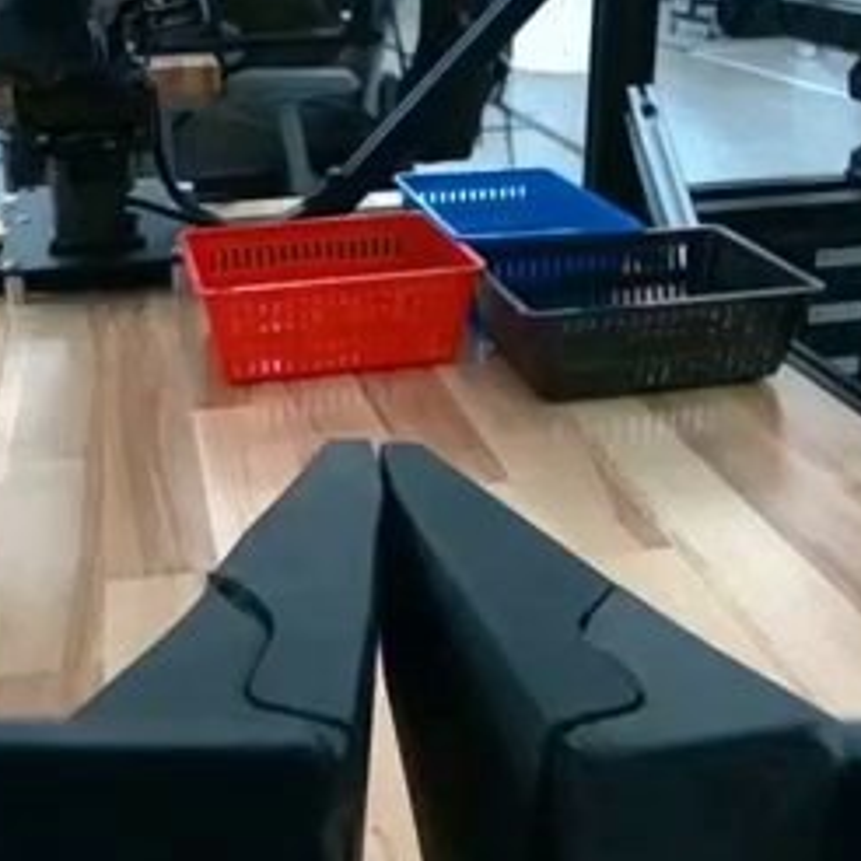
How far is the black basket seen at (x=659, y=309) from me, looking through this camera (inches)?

21.9 in

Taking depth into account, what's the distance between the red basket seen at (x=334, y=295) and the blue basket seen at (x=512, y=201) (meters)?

0.241 m

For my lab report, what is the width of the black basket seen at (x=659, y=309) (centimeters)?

16.0 cm

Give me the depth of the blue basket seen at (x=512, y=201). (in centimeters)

78.5 cm

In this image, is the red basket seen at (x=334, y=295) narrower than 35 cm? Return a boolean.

true

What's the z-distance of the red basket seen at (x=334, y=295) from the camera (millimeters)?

594 mm

